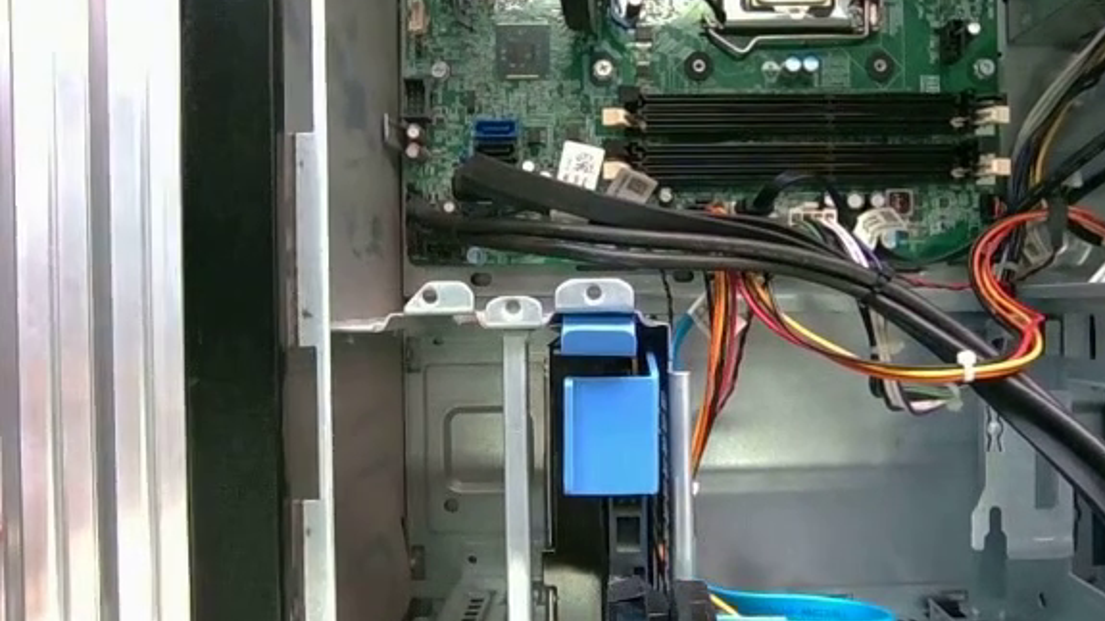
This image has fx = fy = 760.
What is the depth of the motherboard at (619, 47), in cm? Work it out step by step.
True span ≈ 24.5 cm
Opposite edges: (404, 47), (996, 47)
Span in pixels = 996 − 404 = 592 px
Distance from the camera = focal length × true span ÷ span in pixels = 760 × 24.5 ÷ 592 = 31.5 cm
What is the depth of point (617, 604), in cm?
15.6
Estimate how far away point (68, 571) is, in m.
0.321
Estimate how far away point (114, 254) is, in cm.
32.0
